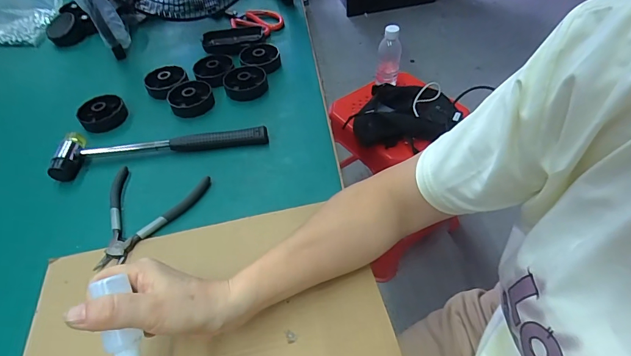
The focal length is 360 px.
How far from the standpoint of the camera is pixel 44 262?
396 millimetres

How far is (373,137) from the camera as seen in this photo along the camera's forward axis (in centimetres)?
78.7

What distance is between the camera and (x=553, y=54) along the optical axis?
0.226 metres

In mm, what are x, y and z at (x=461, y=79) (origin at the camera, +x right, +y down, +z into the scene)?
(669, -450, 1683)

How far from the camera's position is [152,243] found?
40.4cm

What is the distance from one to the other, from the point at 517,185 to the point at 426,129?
1.791 ft

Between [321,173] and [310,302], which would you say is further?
[321,173]

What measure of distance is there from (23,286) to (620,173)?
0.528 meters

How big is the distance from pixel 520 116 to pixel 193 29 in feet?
2.089

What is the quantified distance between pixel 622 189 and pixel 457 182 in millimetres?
109

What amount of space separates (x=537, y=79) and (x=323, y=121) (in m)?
0.339

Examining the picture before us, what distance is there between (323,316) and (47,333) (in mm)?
267

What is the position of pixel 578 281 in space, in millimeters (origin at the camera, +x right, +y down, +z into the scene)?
(162, 64, 226)

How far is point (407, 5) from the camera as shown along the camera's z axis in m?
2.096

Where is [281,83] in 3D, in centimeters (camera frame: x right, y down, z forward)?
(-5.7, -15.3, 59.4)

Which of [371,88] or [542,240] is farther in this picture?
[371,88]

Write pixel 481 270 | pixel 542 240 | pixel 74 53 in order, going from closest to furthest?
pixel 542 240
pixel 74 53
pixel 481 270

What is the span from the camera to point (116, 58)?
0.659 meters

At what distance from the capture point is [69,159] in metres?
0.469

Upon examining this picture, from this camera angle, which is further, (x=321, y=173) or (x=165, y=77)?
(x=165, y=77)

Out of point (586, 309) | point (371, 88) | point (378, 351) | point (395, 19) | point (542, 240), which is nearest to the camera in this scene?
point (586, 309)

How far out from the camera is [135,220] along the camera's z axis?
42.1 cm

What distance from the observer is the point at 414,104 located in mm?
838
